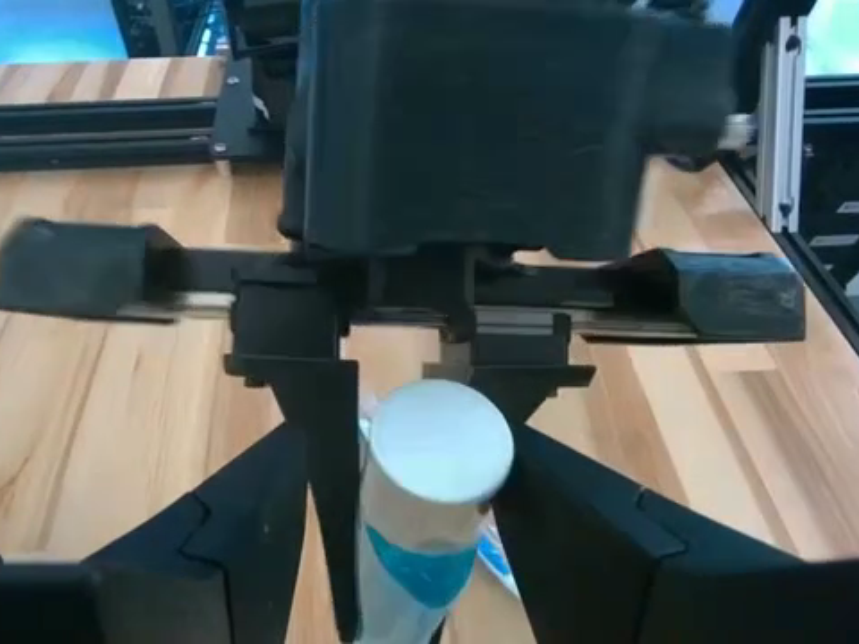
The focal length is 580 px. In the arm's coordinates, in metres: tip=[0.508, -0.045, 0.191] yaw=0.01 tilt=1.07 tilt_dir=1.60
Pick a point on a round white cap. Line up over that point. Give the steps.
Round white cap: pixel (439, 432)
Going straight down, the gripper lands at: (402, 428)
Offset right in the picture ≈ 0.004 m
Offset up in the picture ≈ -0.013 m
Picture right, in the arm's axes = (cos(yaw), sin(yaw)) = (cos(0.01), sin(0.01)) = (1.000, 0.010)
Picture up, in the arm's axes = (-sin(yaw), cos(yaw)) = (-0.010, 1.000)
Move = offset right × picture right + offset up × picture up = 0.004 × (1.000, 0.010) + (-0.013) × (-0.010, 1.000) = (0.004, -0.013) m
Goal = tip + move = (0.508, -0.045) + (0.004, -0.013) = (0.512, -0.058) m
Length of the move = √(0.004² + (-0.013)²) = 0.014 m
Lined up before moving (within 0.02 m)? 0.014 < 0.02, so yes
